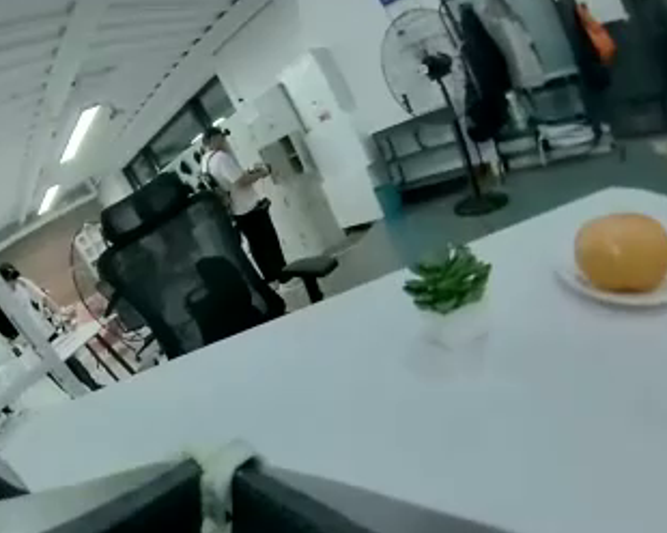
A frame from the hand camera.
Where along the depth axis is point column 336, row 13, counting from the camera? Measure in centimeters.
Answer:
Roughly 269.2 centimeters from the viewpoint.
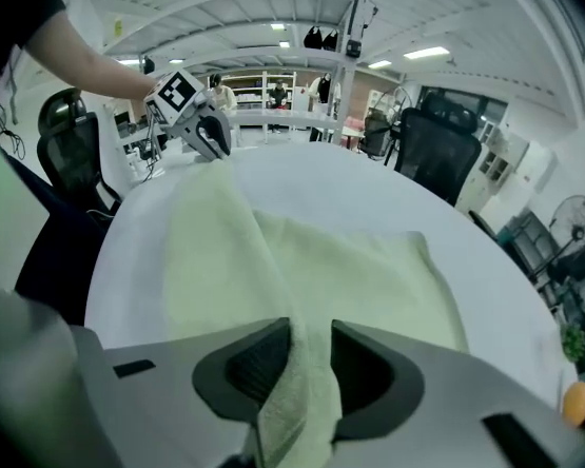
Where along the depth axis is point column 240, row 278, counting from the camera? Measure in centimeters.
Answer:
Roughly 14.9 centimeters from the viewpoint.
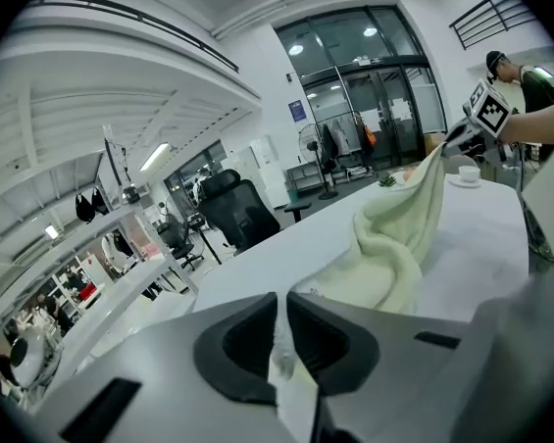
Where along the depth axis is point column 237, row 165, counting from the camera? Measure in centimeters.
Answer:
Roughly 332.2 centimeters from the viewpoint.
